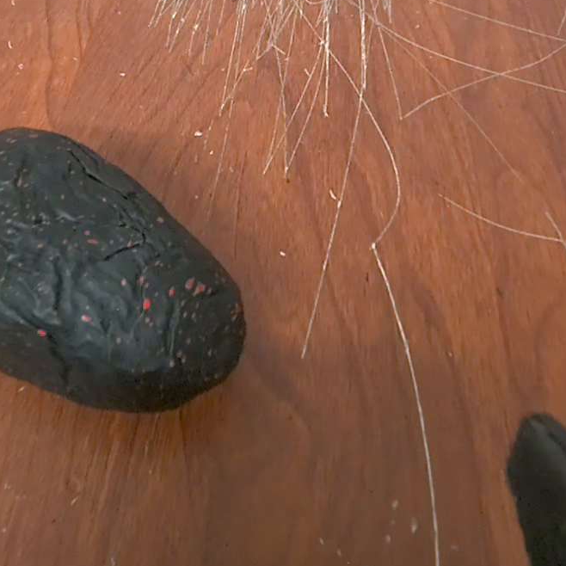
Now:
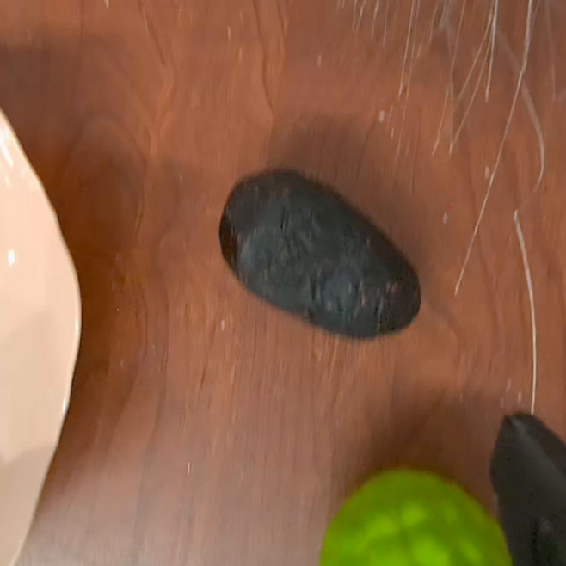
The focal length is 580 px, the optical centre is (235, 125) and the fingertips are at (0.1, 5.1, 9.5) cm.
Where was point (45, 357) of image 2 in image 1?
out of view
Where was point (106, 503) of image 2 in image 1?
out of view
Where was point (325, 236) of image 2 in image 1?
[88, 201]
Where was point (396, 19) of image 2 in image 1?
[217, 39]
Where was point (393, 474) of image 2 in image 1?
out of view
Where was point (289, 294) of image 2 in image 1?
[13, 300]
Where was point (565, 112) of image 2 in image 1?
[416, 131]
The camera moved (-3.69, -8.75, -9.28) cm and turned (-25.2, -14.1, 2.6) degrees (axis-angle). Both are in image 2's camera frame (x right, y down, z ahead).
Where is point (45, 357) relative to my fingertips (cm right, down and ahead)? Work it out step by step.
In image 1: out of view, so can't triangulate
Depth by eye ≈ 26.7 cm
Right of the camera ≈ -8.8 cm
Down from the camera ≈ 10.0 cm
Offset = (right, down, depth) - fingertips = (-8.8, 10.0, 26.7) - (0.1, 5.1, 9.5) = (-8.9, 4.9, 17.2) cm
Between the fingers? no
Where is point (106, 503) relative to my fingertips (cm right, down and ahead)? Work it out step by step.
In image 1: out of view, so can't triangulate
Depth by eye ≈ 28.2 cm
Right of the camera ≈ -6.3 cm
Down from the camera ≈ 17.2 cm
Offset = (right, down, depth) - fingertips = (-6.3, 17.2, 28.2) - (0.1, 5.1, 9.5) = (-6.4, 12.1, 18.7) cm
Between the fingers? no
